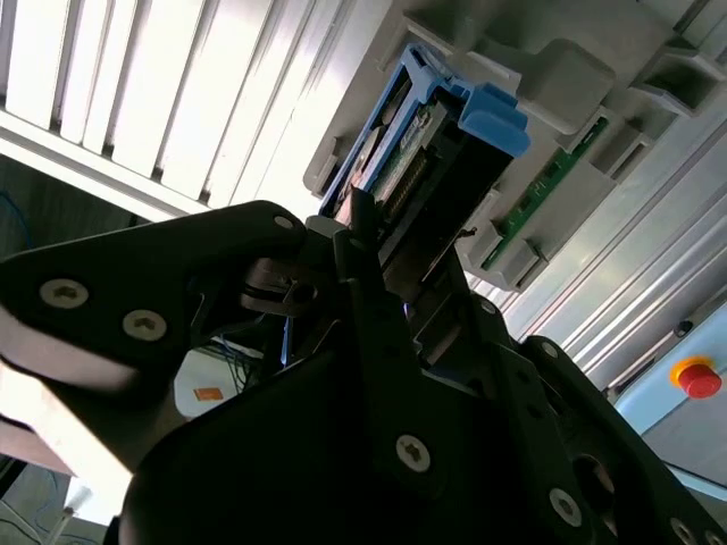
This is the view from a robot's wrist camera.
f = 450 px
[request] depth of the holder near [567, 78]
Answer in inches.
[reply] 7.0 inches
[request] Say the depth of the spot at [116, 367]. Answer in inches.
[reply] 2.5 inches
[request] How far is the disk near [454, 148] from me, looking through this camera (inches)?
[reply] 5.0 inches
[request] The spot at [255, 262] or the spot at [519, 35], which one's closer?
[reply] The spot at [255, 262]
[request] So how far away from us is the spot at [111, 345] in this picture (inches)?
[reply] 2.5 inches
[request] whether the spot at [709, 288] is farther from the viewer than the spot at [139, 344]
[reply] Yes
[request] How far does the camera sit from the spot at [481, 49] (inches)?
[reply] 11.3 inches
